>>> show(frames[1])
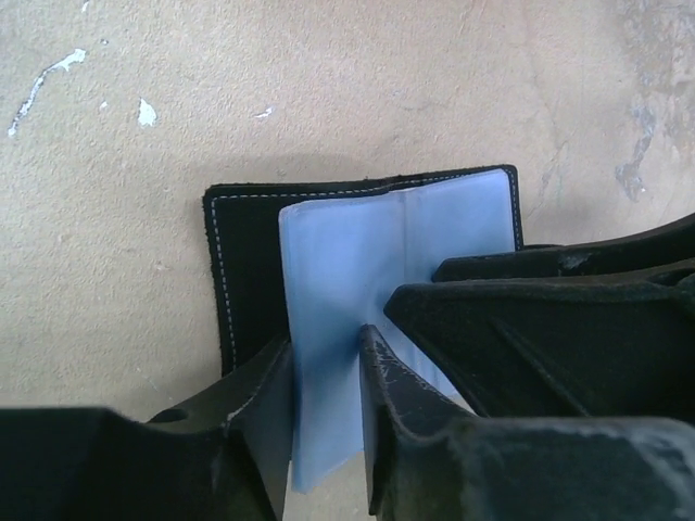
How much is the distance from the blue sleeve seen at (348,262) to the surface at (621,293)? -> roughly 8.1 cm
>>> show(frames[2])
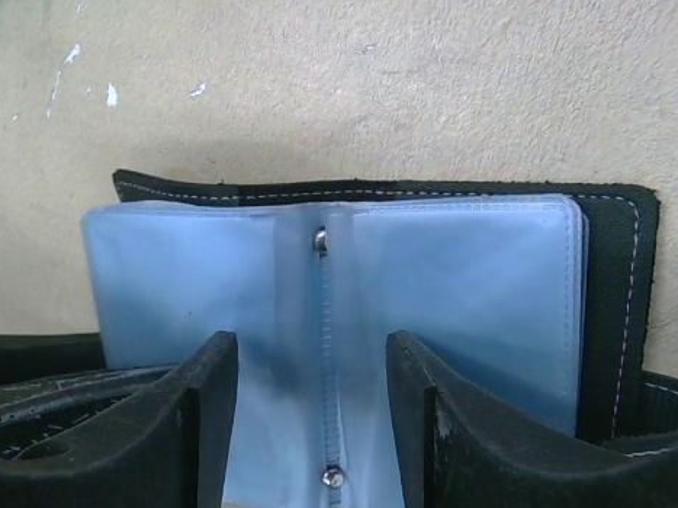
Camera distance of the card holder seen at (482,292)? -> It's 13.5 cm away.
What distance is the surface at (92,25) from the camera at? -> Close to 18.5 cm.
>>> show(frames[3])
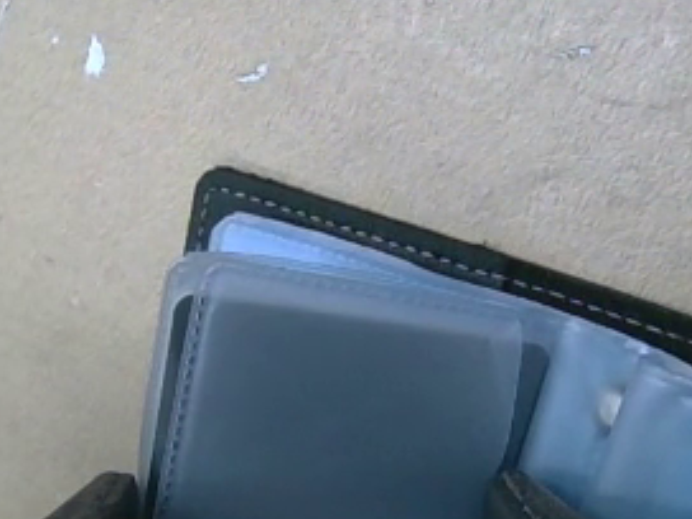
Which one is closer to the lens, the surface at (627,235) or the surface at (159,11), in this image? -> The surface at (627,235), it seems.
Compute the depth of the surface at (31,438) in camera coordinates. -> The depth is 21.1 cm.
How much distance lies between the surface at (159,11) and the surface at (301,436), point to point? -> Best guess: 8.3 cm.
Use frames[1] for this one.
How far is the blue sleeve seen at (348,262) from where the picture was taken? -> Estimated at 14.6 cm.
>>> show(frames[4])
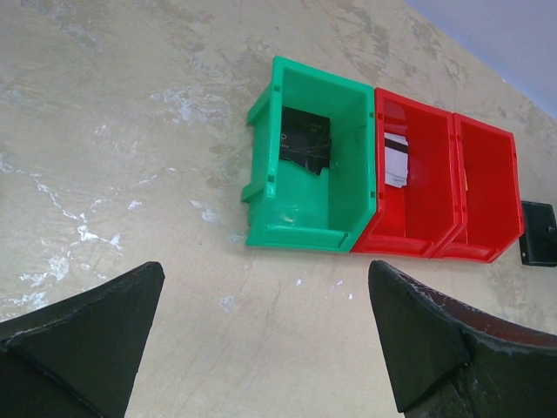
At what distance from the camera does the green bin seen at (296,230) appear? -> The camera is 34.0 cm from the green bin seen at (296,230).
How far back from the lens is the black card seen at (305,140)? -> That's 40.6 cm.
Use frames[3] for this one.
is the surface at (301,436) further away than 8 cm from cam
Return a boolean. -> true
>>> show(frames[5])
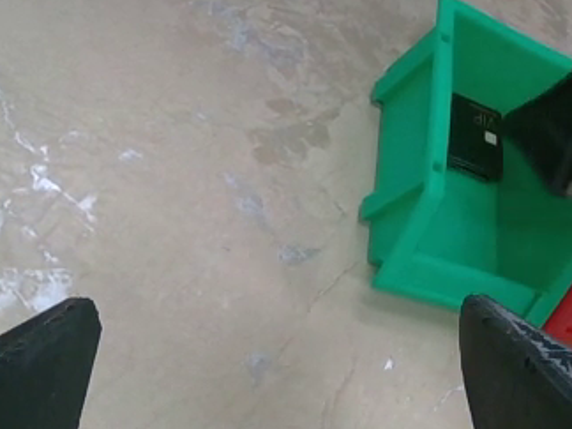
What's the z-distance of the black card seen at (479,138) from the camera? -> 48.8 cm or so.
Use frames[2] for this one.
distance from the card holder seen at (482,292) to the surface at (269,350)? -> Just about 6.1 cm.
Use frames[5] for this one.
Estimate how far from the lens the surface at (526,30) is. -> Close to 57.3 cm.
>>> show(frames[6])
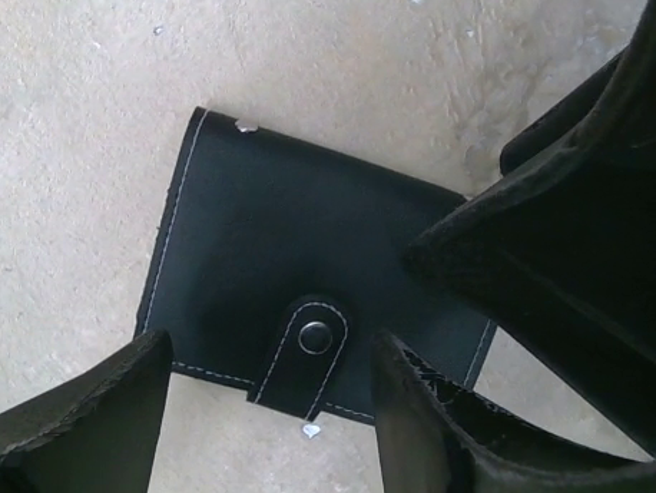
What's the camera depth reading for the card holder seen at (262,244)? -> I'd estimate 16.3 cm.
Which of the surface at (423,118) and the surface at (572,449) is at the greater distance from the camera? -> I think the surface at (423,118).
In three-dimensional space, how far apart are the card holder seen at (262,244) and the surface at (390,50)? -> 7.2 cm
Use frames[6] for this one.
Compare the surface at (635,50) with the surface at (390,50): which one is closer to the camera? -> Closer: the surface at (635,50)
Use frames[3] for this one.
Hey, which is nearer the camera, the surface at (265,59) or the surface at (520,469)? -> The surface at (520,469) is closer.
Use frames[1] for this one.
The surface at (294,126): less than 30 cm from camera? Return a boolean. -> true
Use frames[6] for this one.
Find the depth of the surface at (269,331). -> Around 16.7 cm.
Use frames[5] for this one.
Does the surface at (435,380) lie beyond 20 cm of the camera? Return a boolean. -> true
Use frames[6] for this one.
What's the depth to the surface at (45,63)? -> Its depth is about 16.5 cm.
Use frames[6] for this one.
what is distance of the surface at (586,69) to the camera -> Around 18.1 cm.
